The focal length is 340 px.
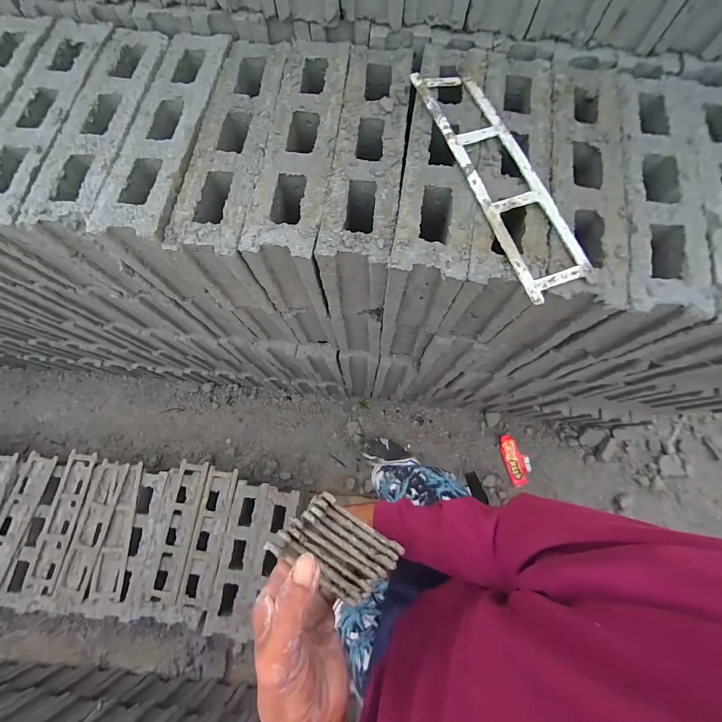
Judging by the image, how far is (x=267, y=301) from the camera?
23.19 inches

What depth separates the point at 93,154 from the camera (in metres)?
0.49

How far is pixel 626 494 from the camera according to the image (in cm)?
133.9

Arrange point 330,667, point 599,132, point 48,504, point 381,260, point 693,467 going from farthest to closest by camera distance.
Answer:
point 693,467
point 48,504
point 599,132
point 381,260
point 330,667

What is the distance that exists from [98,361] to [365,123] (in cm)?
127.6

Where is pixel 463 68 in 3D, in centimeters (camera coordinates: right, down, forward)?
(15.3, -43.5, 51.1)

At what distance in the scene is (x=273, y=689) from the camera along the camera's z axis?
0.22 metres

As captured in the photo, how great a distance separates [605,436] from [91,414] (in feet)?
6.82

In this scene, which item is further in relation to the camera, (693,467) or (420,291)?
(693,467)

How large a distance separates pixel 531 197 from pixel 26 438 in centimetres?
194.8

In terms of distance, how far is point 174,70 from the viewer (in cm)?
54.8

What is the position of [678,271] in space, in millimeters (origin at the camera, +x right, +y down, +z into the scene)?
(408, -116, 442)

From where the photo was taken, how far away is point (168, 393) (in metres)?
1.42

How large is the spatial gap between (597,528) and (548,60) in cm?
67.4

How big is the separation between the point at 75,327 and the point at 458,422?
1288mm

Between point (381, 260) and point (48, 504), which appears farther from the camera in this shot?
point (48, 504)

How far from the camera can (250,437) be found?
1380mm

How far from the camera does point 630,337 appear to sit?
1.682ft

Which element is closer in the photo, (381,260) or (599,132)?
(381,260)

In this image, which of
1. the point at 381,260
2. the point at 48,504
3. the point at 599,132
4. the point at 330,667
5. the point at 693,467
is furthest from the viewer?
the point at 693,467

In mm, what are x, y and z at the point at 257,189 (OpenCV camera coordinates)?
(-142, -235, 470)

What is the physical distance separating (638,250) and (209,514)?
1187mm

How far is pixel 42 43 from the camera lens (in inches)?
22.07
